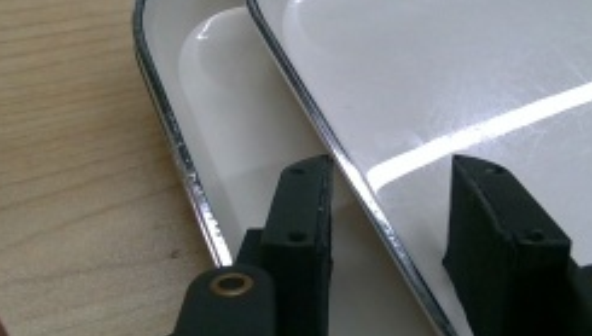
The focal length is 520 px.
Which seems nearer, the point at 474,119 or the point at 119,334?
the point at 119,334

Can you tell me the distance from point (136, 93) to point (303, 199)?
0.226ft

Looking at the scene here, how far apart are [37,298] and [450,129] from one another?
3.79 inches

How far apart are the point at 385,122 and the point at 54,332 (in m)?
0.082

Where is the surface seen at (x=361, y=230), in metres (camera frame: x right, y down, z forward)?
(0.013, 0.013, 0.106)

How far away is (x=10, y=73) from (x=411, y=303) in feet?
0.349

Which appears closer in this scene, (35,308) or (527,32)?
(35,308)

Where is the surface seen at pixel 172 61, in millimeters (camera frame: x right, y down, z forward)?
(-31, -27, 135)

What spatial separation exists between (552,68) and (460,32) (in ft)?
0.091

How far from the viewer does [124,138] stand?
0.127m

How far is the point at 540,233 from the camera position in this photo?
69 millimetres

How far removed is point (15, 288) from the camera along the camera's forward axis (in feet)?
0.351

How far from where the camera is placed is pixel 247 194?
109 millimetres

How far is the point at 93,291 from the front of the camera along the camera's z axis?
0.109 m

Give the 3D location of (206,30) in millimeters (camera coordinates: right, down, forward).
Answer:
(-22, -34, 132)

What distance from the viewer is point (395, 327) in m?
0.098

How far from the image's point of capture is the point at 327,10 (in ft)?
0.461

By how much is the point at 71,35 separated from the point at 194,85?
0.034 meters

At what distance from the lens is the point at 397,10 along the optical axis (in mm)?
144

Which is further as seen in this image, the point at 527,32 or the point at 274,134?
the point at 527,32

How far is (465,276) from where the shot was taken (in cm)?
8.4
